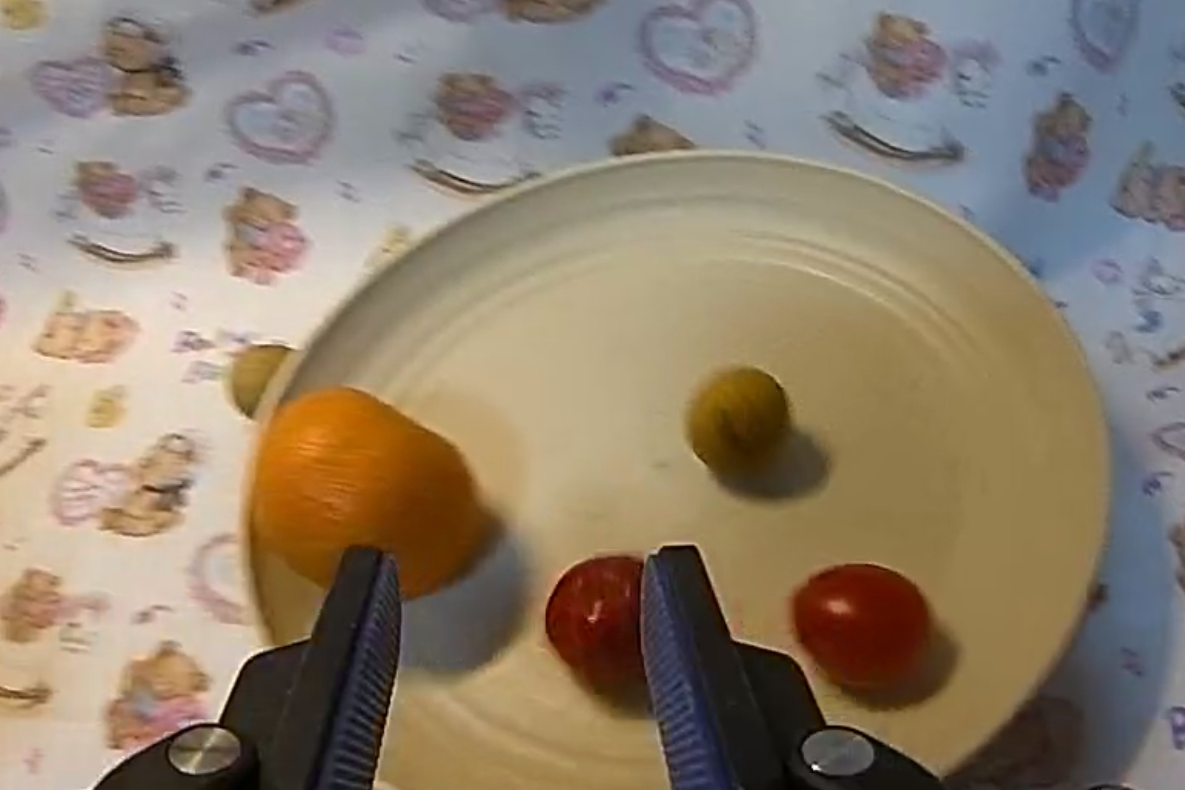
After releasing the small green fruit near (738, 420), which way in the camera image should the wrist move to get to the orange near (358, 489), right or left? left
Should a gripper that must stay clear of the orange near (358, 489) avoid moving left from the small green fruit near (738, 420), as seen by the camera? yes
